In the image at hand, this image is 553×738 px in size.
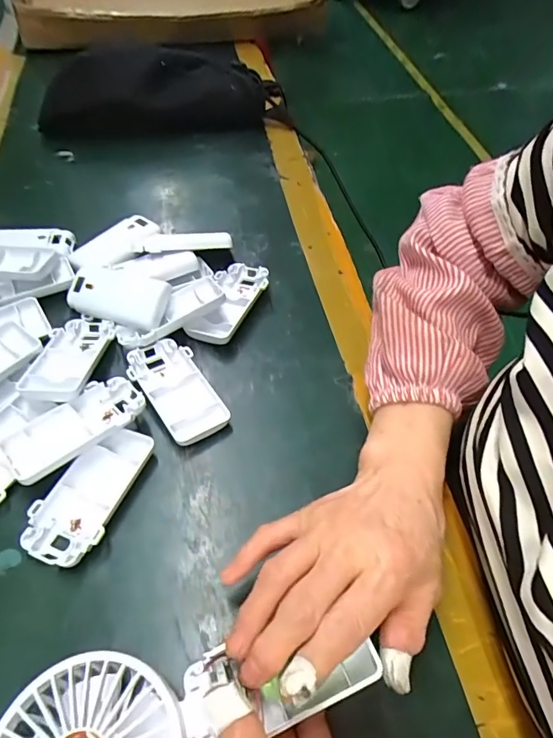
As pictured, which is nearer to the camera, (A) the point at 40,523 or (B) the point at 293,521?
(B) the point at 293,521

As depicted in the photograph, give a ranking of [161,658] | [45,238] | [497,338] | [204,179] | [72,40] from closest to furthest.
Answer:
[161,658], [497,338], [45,238], [204,179], [72,40]

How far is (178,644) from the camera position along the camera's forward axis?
0.262 meters

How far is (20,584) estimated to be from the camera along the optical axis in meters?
0.282

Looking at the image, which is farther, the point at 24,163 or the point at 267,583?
the point at 24,163

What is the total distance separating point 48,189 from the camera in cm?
55.1

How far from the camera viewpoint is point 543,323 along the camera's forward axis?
0.233 m

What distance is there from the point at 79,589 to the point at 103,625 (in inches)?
1.12

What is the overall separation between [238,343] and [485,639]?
27.3 centimetres

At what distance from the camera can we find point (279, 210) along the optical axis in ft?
1.738

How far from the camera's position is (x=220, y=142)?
0.609m

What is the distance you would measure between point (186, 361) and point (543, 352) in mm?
254

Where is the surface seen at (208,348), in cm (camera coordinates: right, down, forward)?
(-5.8, -1.7, 39.8)

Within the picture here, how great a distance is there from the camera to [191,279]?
0.429 m

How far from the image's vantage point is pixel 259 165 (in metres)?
0.581

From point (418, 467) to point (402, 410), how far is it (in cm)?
3.7

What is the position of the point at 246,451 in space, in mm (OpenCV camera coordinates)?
(-22, 60, 339)

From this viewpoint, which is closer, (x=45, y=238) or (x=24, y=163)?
(x=45, y=238)

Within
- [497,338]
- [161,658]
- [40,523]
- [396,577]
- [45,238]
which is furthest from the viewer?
[45,238]

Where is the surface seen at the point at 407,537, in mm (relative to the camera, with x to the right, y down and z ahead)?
(66, 85, 235)

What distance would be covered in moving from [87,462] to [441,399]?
0.241 meters

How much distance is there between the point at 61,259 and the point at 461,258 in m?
0.356

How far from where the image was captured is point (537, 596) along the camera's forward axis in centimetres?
18.9
